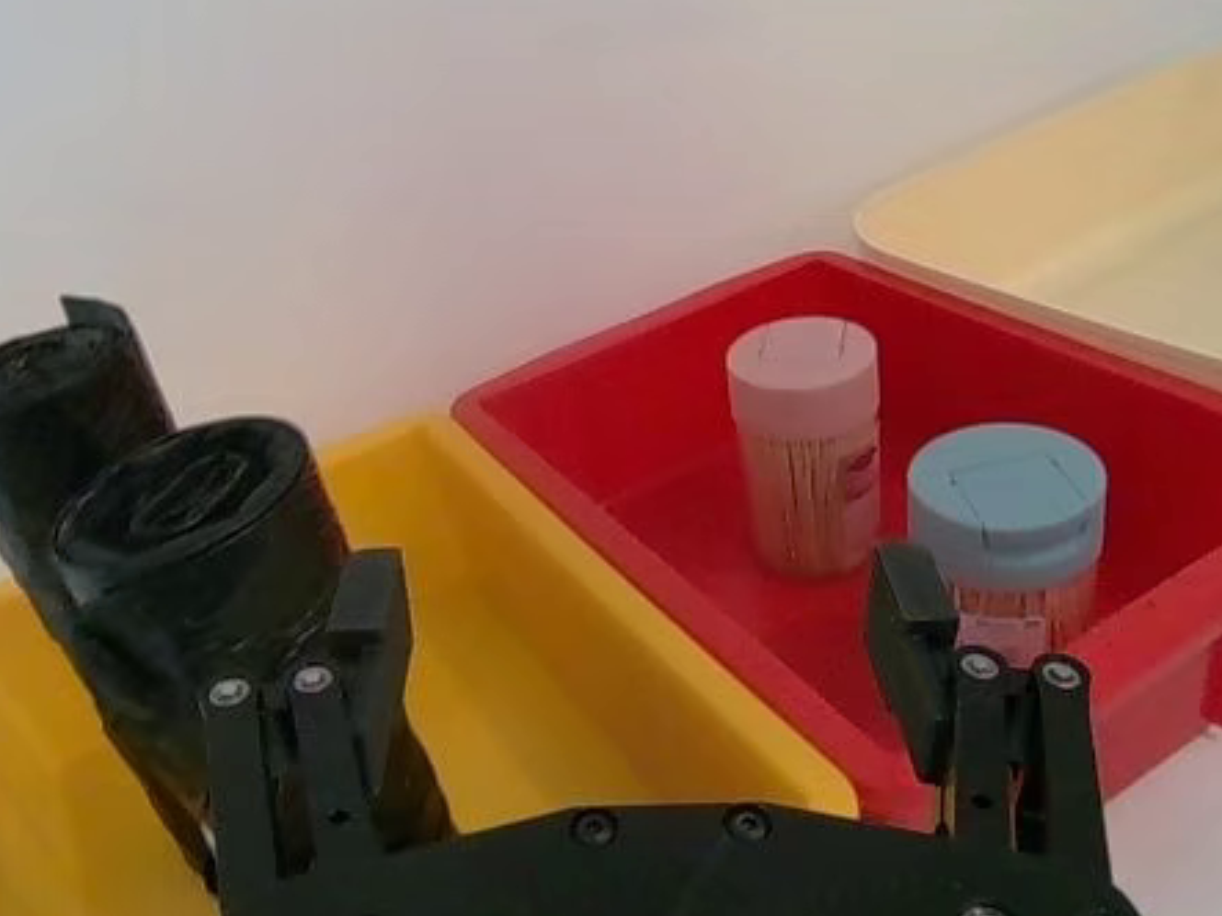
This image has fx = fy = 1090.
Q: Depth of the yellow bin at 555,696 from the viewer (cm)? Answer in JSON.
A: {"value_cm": 38.1}
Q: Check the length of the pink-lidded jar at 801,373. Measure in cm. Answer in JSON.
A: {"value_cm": 9.7}
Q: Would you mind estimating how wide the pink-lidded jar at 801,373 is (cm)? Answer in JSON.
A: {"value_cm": 4.9}
